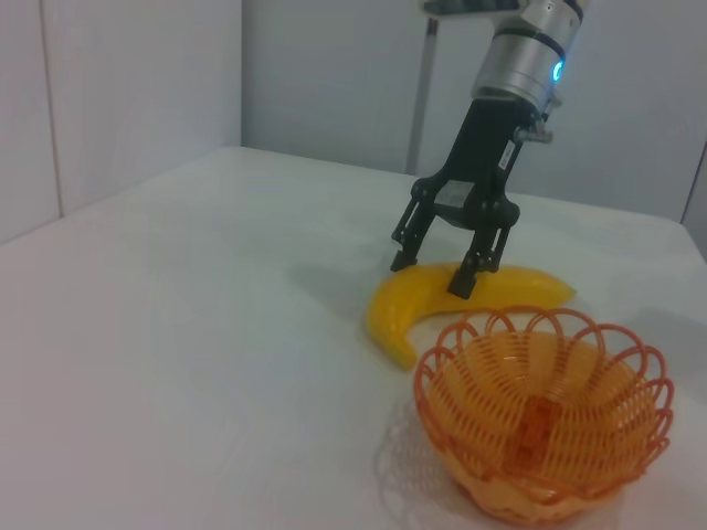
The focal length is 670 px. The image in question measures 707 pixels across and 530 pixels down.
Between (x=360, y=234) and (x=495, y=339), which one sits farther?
(x=360, y=234)

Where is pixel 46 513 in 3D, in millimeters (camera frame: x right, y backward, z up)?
(-133, -302, -109)

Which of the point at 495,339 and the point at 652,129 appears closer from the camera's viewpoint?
the point at 495,339

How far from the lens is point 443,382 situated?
1.230ft

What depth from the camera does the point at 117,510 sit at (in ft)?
1.009

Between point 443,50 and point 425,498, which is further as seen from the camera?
point 443,50

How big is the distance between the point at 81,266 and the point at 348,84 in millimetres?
464

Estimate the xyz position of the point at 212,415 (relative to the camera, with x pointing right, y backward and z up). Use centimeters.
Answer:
(-7.4, -37.7, -8.2)

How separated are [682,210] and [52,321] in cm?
79.0

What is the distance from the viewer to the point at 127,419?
14.48 inches

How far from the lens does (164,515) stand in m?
0.307

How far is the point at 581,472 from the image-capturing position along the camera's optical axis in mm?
342

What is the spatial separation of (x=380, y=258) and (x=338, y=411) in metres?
0.237

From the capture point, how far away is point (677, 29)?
32.16 inches

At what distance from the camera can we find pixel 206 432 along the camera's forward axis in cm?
36.3

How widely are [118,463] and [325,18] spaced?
663 millimetres

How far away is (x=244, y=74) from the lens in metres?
0.906
